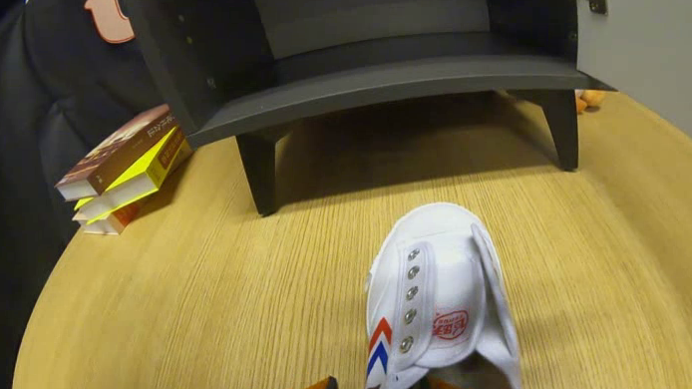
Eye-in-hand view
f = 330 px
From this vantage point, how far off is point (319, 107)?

It's about 19.2 centimeters away.

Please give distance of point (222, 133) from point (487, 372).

Somewhere around 22.0 centimeters.

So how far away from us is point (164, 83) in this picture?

Approximately 18.6 centimeters.

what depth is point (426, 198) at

It's roughly 23.9 centimeters from the lens.

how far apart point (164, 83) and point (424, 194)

roughly 21.2 centimeters

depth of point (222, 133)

I'd estimate 20.3 centimeters.

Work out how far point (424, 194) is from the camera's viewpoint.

Looks like 24.3 centimeters.

